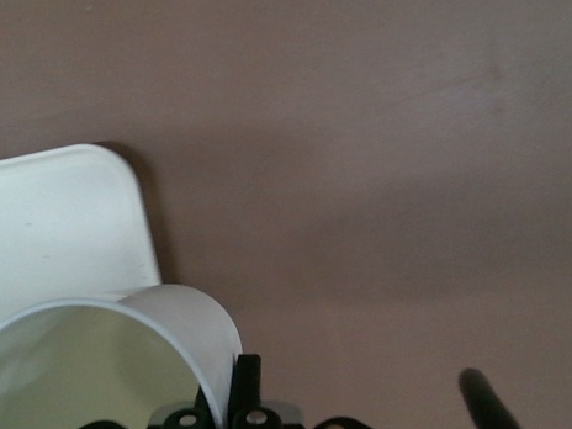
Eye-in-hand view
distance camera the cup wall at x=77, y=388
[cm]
17.4

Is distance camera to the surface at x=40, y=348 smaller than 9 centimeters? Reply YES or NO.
NO.

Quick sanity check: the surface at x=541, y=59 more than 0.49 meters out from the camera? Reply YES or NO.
NO.

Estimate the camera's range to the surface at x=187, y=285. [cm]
31.3

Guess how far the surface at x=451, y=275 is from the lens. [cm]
30.8

